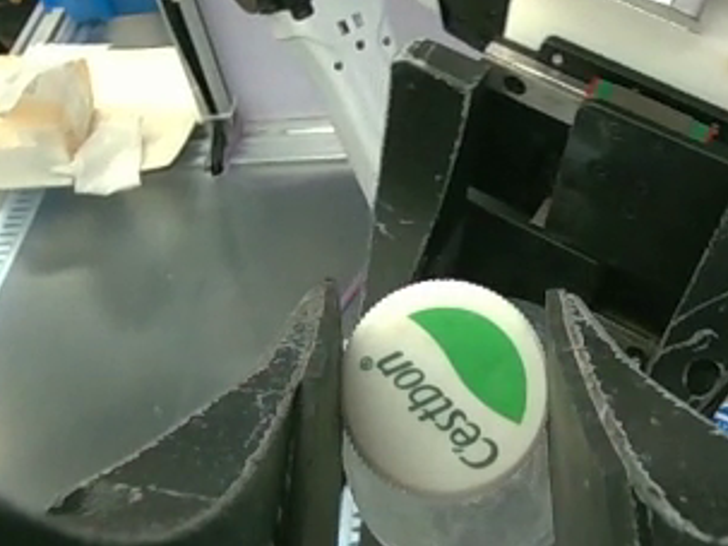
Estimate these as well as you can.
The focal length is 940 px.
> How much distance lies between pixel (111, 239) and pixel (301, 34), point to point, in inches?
16.5 inches
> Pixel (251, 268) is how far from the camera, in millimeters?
844 millimeters
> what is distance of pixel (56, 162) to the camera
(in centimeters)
89.4 centimeters
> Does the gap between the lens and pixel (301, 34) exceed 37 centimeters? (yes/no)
yes
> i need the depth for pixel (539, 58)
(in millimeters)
220 millimeters
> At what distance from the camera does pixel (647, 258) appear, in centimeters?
22.6 centimeters
